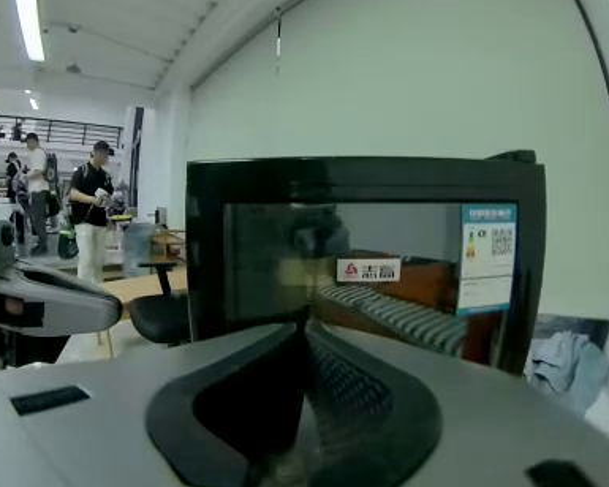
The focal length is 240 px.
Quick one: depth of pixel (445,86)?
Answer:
Roughly 78.4 cm
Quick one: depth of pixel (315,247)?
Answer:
Roughly 22.1 cm
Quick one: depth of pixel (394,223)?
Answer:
Roughly 21.0 cm
